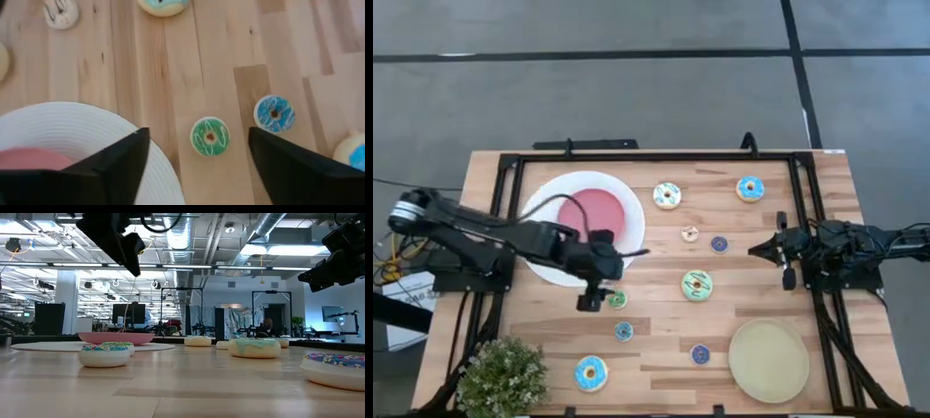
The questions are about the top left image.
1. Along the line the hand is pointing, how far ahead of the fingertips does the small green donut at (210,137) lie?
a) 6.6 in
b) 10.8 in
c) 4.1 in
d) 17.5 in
c
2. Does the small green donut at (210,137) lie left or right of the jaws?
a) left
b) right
b
